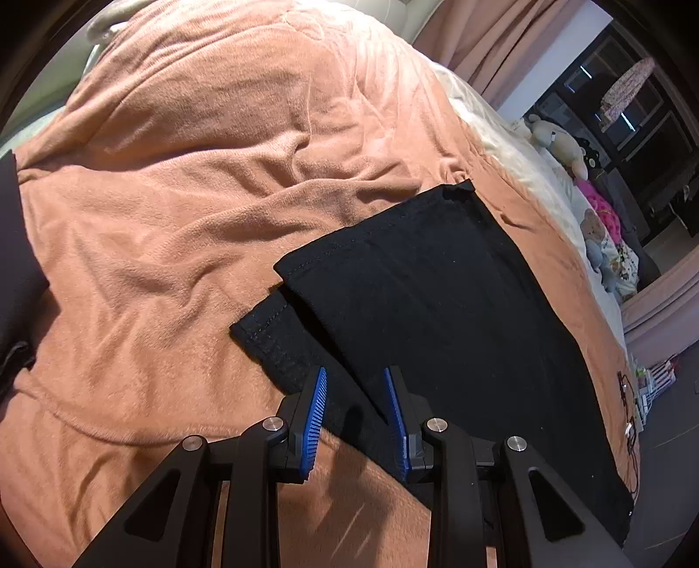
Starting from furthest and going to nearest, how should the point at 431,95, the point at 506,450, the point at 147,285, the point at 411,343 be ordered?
the point at 431,95 > the point at 411,343 > the point at 147,285 > the point at 506,450

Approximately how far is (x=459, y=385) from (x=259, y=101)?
275mm

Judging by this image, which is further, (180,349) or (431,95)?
(431,95)

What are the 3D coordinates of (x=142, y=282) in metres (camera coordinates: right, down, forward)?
(-0.120, -0.012, 0.119)

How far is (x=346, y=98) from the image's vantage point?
9.74 inches

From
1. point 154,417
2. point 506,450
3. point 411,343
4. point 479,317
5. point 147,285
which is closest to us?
point 506,450

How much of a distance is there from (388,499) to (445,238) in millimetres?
227

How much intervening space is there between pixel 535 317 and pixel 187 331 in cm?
34.2

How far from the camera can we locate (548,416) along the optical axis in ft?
0.689

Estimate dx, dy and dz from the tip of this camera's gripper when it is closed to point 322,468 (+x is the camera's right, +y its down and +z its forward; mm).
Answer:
(-16, 55, -5)

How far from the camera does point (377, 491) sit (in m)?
0.128

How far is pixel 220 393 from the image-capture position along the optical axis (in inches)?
4.86

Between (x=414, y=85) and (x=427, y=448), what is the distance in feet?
1.754

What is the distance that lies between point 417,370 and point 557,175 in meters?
1.413

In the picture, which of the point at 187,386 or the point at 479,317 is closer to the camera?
the point at 187,386

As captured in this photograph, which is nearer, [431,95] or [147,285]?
[147,285]

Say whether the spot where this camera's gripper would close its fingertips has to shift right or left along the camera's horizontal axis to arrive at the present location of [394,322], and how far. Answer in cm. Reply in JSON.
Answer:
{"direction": "right", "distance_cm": 3.0}

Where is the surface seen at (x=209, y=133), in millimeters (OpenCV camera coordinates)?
(-114, -137, 162)

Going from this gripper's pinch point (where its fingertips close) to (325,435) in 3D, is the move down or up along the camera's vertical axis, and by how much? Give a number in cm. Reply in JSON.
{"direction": "down", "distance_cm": 3.9}

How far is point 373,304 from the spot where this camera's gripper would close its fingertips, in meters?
0.063

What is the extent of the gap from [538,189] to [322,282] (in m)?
0.707

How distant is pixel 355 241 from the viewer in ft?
0.648

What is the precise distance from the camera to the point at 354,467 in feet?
0.431

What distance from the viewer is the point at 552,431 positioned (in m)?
0.204

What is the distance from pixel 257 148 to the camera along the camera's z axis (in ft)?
0.609

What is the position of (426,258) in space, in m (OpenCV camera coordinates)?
(0.065, -0.038, 0.224)

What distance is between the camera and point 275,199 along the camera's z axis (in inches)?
7.18
